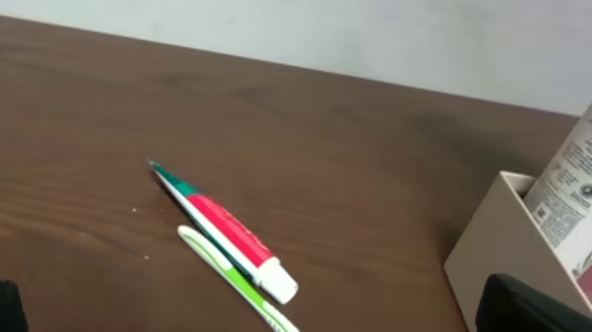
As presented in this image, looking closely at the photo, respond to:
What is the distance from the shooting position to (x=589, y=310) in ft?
0.787

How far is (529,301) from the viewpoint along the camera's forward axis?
87 millimetres

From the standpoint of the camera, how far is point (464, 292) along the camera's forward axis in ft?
1.149

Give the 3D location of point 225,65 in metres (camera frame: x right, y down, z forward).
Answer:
(-0.088, -0.124, 0.579)

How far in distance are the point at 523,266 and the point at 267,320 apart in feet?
0.490

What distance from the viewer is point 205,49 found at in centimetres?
60.3

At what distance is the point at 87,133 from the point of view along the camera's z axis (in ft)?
1.319

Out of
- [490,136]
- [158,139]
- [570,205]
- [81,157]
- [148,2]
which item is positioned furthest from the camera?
[490,136]

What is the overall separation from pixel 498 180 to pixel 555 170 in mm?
37

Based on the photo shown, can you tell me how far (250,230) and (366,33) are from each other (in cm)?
35.7

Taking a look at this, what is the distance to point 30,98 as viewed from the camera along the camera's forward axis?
16.63 inches

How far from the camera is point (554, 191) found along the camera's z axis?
30.0 centimetres

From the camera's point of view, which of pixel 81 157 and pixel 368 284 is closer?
pixel 368 284

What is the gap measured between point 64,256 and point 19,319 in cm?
22.3

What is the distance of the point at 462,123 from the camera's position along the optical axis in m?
0.613

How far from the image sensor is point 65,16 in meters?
0.558

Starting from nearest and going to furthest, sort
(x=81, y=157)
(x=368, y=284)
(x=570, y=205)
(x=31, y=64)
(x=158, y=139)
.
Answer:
(x=570, y=205)
(x=368, y=284)
(x=81, y=157)
(x=158, y=139)
(x=31, y=64)

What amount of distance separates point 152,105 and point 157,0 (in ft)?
0.564

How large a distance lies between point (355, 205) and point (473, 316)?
0.412 feet

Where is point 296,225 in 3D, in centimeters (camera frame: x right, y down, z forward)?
(-0.1, 4.5, 37.8)

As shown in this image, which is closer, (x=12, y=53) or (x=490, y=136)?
(x=12, y=53)

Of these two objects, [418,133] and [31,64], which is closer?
[31,64]

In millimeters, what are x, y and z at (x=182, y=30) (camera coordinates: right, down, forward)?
(-144, -172, 585)
